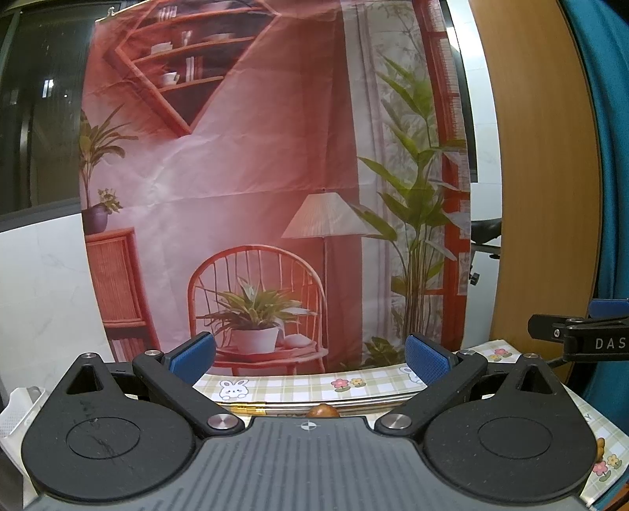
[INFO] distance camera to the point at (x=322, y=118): 29.5in
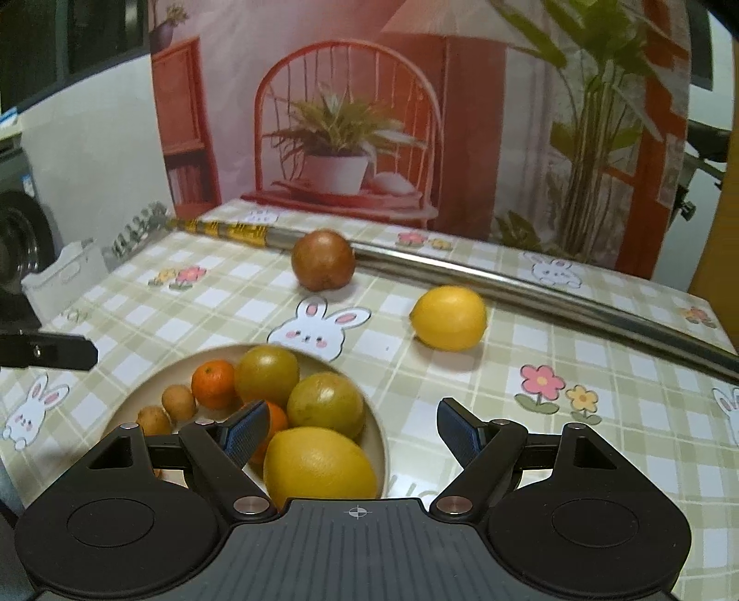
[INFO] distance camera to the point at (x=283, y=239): 17.0in
